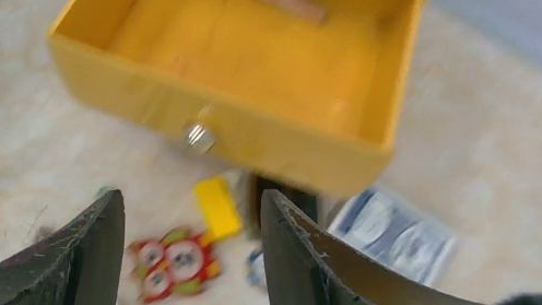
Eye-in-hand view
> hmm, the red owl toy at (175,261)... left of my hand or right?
Pretty sure it's left.
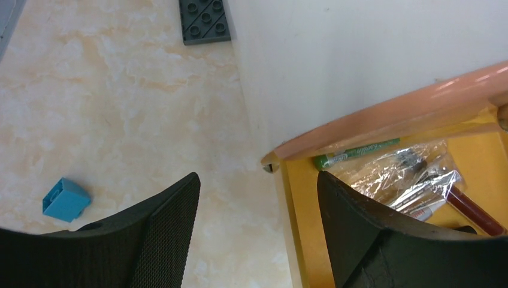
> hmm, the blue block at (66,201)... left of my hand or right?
Pretty sure it's left.
